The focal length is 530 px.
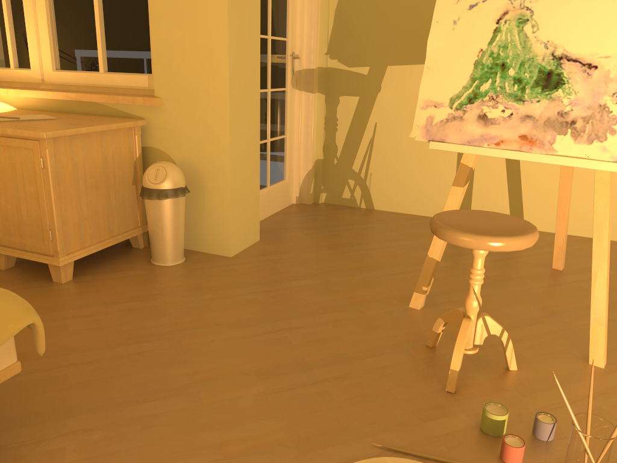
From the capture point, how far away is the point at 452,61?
2209mm

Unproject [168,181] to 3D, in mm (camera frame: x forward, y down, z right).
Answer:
(2675, -252, -701)

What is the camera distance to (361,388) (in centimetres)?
180

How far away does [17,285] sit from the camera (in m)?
2.52

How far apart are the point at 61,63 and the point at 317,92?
5.63ft

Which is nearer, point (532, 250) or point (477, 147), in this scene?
point (477, 147)

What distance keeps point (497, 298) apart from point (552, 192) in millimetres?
1364

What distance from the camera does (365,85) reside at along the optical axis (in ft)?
12.6

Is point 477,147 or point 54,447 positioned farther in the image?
point 477,147

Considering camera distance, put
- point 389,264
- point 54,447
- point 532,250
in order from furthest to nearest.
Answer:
point 532,250
point 389,264
point 54,447

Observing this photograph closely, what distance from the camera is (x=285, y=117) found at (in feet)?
12.6

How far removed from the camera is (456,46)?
2196mm

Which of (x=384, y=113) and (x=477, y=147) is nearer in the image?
(x=477, y=147)

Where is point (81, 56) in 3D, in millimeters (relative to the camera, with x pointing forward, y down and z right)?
(3186, -1044, -1353)

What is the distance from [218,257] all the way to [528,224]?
1.72 meters

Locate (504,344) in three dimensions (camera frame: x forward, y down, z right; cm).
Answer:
(190, 40, 70)

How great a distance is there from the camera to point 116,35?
305cm

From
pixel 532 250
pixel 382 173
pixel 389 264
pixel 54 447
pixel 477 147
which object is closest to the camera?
pixel 54 447

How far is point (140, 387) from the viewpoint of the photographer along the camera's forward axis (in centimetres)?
176

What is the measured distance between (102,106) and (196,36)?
744 millimetres

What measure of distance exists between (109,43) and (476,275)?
2.47 meters

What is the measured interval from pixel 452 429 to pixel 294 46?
115 inches

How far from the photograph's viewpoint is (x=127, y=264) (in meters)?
2.82
